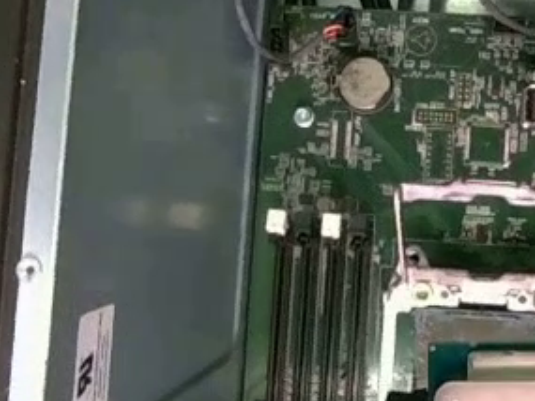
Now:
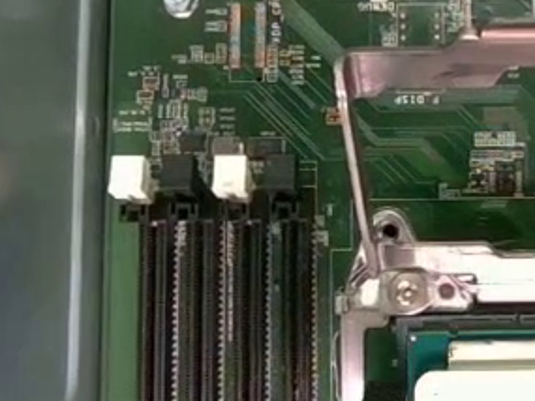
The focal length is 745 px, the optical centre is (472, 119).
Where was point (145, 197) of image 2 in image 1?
[283, 232]
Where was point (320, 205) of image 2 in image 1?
[376, 240]
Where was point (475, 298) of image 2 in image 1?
[460, 300]
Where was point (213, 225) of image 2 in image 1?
[316, 248]
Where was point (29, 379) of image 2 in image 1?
[220, 325]
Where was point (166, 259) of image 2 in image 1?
[289, 265]
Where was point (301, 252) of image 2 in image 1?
[364, 266]
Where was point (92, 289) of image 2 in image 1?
[247, 278]
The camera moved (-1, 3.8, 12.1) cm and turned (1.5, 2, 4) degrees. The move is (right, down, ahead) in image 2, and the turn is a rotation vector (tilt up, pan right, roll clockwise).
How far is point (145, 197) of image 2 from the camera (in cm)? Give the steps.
In image 1: (283, 232)
Lens distortion: small
With the camera's turn undone = (283, 232) rotated by (-1.5, -2, -4) degrees = (263, 267)
Disparity in x = 263 - 145 = 118 px
Pixels from centre = 263 - 472 = -209 px
Depth = (focal length · move right - pixels from centre · move ahead) / disparity = (745 · (-1) - (-209) · 12.1) / 118 = (-745 - (-2528.9)) / 118 = 1783.9 / 118 = 15.1 cm
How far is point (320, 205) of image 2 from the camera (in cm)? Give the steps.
In image 1: (376, 240)
Lens distortion: small
With the camera's turn undone = (376, 240) rotated by (-1.5, -2, -4) degrees = (358, 268)
Disparity in y = 268 - 205 = 63 px
Pixels from centre = 268 - 119 = 149 px
Depth = (focal length · move down - pixels from centre · move ahead) / disparity = (745 · 3.8 - 149 · 12.1) / 63 = (2831 - 1802.9) / 63 = 1028.1 / 63 = 16.3 cm
